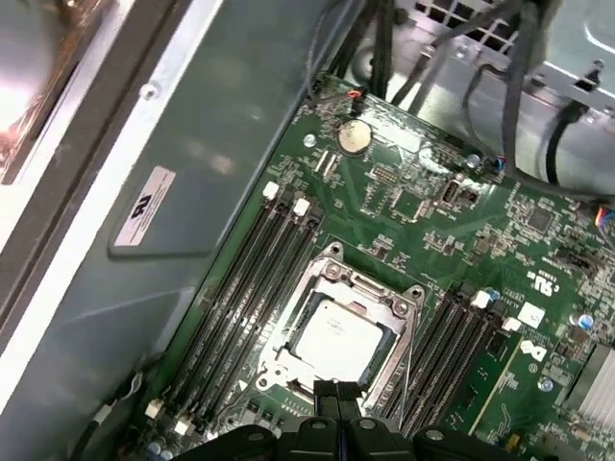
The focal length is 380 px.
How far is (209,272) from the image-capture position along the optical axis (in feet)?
0.796

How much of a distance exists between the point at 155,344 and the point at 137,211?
135 millimetres

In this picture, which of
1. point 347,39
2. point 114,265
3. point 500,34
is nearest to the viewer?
point 114,265

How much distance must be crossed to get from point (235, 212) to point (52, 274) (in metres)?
0.145

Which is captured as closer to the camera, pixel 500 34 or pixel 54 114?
pixel 500 34

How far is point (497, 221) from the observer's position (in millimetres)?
230

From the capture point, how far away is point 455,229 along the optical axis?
0.759 feet

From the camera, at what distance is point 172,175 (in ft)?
0.451

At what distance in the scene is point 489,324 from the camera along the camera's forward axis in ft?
0.735

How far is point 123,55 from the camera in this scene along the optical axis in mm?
91

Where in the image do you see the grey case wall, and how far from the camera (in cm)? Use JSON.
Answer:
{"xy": [193, 173], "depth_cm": 15.3}

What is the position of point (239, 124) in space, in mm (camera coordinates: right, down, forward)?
(-31, -50, 171)

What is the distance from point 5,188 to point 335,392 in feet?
0.914

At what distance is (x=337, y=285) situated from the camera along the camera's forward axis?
0.746 feet

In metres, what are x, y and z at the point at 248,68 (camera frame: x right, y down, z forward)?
(-0.024, -0.066, 0.150)

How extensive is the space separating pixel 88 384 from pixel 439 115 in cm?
24.6

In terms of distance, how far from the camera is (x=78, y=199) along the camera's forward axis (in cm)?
9.1

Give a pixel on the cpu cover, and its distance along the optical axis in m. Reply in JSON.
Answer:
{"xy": [335, 277], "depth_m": 0.229}

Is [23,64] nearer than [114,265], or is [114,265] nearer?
[114,265]
